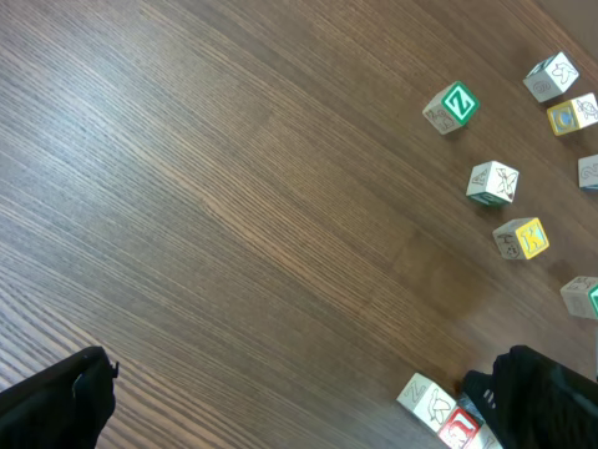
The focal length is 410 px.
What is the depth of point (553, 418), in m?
0.078
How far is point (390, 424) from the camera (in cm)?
34.8
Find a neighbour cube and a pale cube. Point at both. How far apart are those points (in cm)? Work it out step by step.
Neighbour cube: at (553, 75), depth ≈ 38.5 cm
Pale cube: at (492, 178), depth ≈ 35.8 cm
Offset across the image ≈ 12.6 cm
Depth offset = 38.5 − 35.8 = 2.7 cm
Straight-line distance = √(offset across the image² + depth offset²) = √(12.6² + 2.7²) = 12.9 cm
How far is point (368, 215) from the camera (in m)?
0.355
